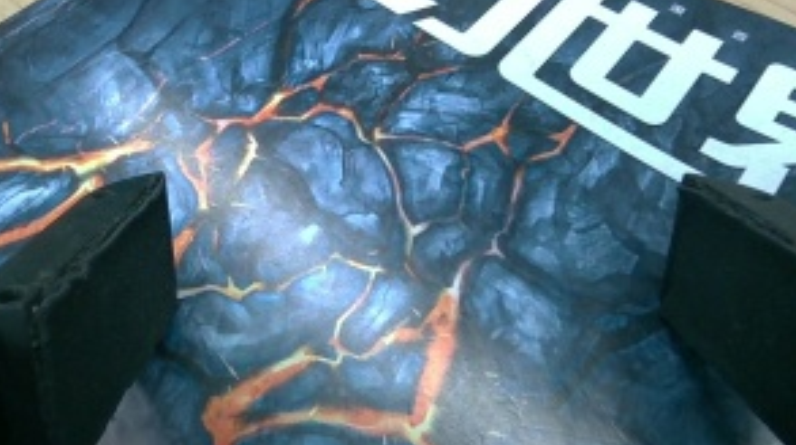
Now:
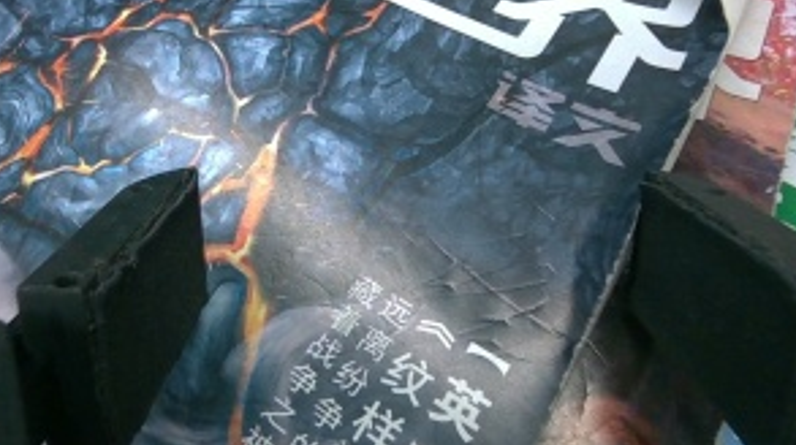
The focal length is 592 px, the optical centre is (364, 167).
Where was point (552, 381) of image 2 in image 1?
out of view
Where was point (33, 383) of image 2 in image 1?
on the gripper
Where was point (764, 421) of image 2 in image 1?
on the gripper
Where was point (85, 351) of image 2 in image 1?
on the gripper
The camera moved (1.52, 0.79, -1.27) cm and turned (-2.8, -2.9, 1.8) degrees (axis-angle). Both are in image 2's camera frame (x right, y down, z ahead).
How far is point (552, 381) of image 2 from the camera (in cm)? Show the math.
Match in image 1: out of view, so can't triangulate
Estimated depth ≈ 8.0 cm
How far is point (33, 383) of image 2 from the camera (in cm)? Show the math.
Match in image 1: it moves with the camera, so can't triangulate
Estimated depth ≈ 6.0 cm
